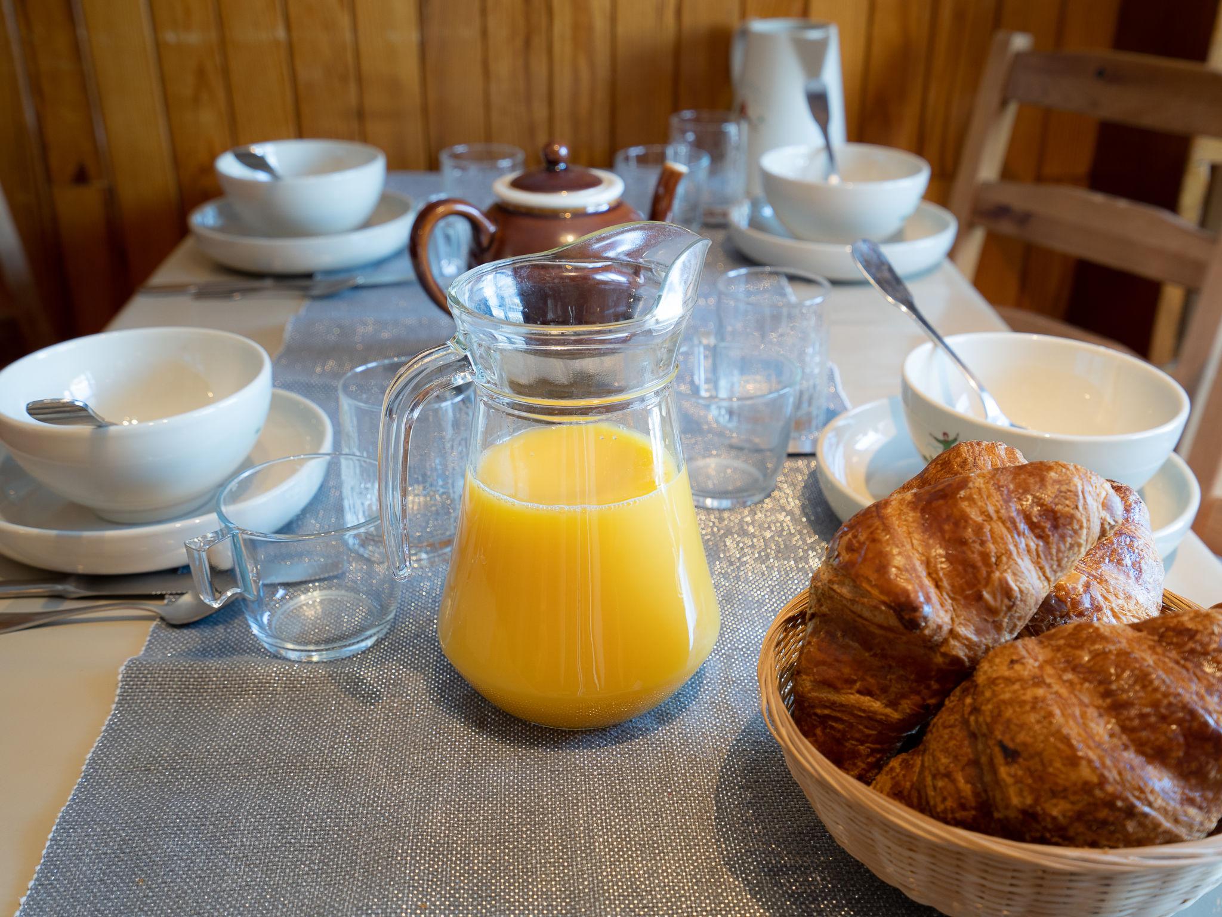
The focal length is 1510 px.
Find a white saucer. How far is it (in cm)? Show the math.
Pixel: (892, 462)
Edges: (815, 451), (1200, 502)
Span in pixels = √((1200 − 815)² + (502 − 451)²) = 388 px
Real span ≈ 20.4 cm
Depth = focal length × real span ÷ span in pixels = 1510 × 20.4 ÷ 388 = 79.4 cm
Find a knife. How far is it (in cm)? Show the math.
Pixel: (269, 284)
Edges: (139, 291), (413, 279)
Span in pixels = √((413 − 139)² + (291 − 279)²) = 274 px
Real span ≈ 19.9 cm
Depth = focal length × real span ÷ span in pixels = 1510 × 19.9 ÷ 274 = 109.7 cm
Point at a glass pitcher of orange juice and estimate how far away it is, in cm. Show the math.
Pixel: (566, 479)
Edges: (566, 248), (566, 725)
Span in pixels = 725 − 248 = 477 px
Real span ≈ 19.3 cm
Depth = focal length × real span ÷ span in pixels = 1510 × 19.3 ÷ 477 = 61.1 cm
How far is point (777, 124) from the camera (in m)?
1.272
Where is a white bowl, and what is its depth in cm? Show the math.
Pixel: (1048, 402)
Edges: (901, 380), (1184, 422)
Span in pixels = √((1184 − 901)² + (422 − 380)²) = 286 px
Real span ≈ 15.0 cm
Depth = focal length × real span ÷ span in pixels = 1510 × 15.0 ÷ 286 = 79.2 cm
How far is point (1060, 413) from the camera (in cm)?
80.9
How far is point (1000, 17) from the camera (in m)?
1.432
